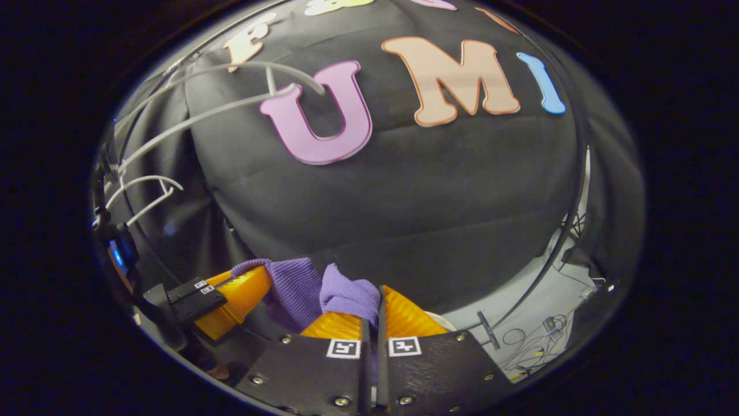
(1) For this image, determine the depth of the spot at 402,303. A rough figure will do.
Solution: 11 centimeters
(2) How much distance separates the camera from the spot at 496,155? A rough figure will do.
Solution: 40 centimeters
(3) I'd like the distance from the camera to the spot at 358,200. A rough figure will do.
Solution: 51 centimeters
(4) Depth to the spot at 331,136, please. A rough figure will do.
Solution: 43 centimeters
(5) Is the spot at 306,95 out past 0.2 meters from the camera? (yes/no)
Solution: Yes
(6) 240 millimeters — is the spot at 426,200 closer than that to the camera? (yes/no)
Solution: No
